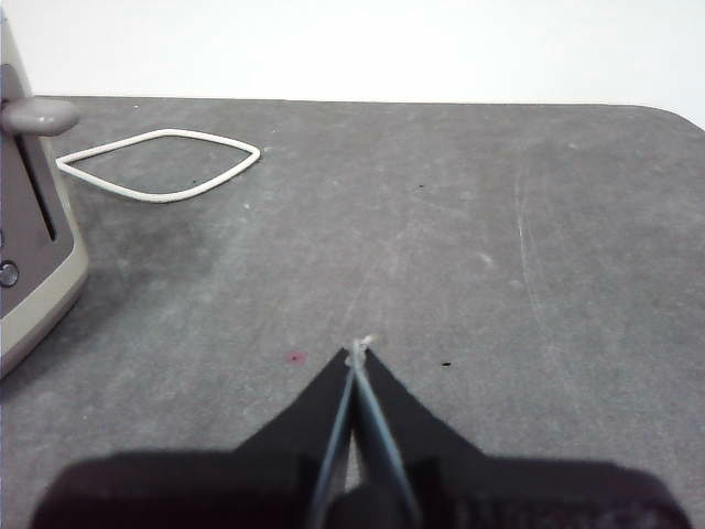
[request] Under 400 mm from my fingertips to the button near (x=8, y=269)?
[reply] Yes
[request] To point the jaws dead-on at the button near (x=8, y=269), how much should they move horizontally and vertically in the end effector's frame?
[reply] Left: 182 mm, down: 24 mm
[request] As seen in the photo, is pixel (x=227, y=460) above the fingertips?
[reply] No
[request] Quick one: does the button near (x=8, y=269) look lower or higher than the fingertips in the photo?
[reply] Higher
